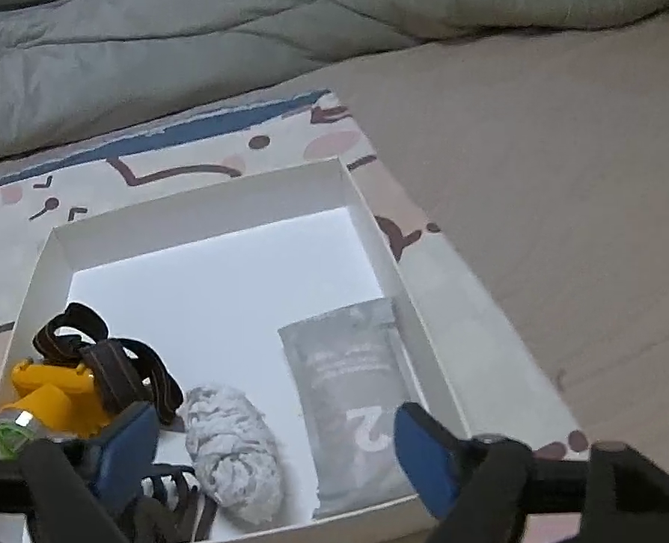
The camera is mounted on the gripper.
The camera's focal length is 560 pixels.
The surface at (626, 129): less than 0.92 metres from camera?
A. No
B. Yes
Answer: B. Yes
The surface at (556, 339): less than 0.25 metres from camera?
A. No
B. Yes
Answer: A. No
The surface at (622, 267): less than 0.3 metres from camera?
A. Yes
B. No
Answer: B. No
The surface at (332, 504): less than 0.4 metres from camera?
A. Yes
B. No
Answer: A. Yes
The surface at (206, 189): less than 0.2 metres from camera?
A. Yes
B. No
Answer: B. No
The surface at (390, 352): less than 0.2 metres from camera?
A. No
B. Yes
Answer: A. No
